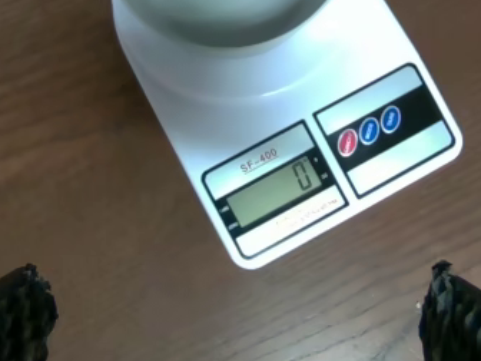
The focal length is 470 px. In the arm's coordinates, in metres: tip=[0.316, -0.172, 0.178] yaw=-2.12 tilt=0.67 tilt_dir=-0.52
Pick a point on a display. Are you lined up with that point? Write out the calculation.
Display: pixel (291, 181)
Going straight down, the gripper lands at: (242, 260)
Offset right in the image ≈ 0.027 m
Offset up in the image ≈ 0.044 m
Image right, in the arm's axes = (cos(yaw), sin(yaw)) = (cos(-2.12), sin(-2.12)) = (-0.522, -0.853)
Image up, in the arm's axes = (-sin(yaw), cos(yaw)) = (0.853, -0.522)
Move = offset right * image right + offset up * image up = 0.027 * (-0.522, -0.853) + 0.044 * (0.853, -0.522) = (0.023, -0.046) m
Target = tip + move = (0.316, -0.172) + (0.023, -0.046) = (0.339, -0.218) m
Length of the move = sqrt(0.023^2 + (-0.046)^2) = 0.051 m
Lined up (within 0.02 m)? 0.051 >= 0.02, so no
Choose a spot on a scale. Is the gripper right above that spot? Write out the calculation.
Scale: pixel (308, 122)
Going straight down, the gripper lands at: (242, 260)
Offset right in the image ≈ 0.037 m
Offset up in the image ≈ 0.078 m
Image right, in the arm's axes = (cos(yaw), sin(yaw)) = (cos(-2.12), sin(-2.12)) = (-0.522, -0.853)
Image up, in the arm's axes = (-sin(yaw), cos(yaw)) = (0.853, -0.522)
Move = offset right * image right + offset up * image up = 0.037 * (-0.522, -0.853) + 0.078 * (0.853, -0.522) = (0.047, -0.072) m
Target = tip + move = (0.316, -0.172) + (0.047, -0.072) = (0.363, -0.244) m
Length of the move = sqrt(0.047^2 + (-0.072)^2) = 0.086 m
Lined up (within 0.02 m)? 0.086 >= 0.02, so no
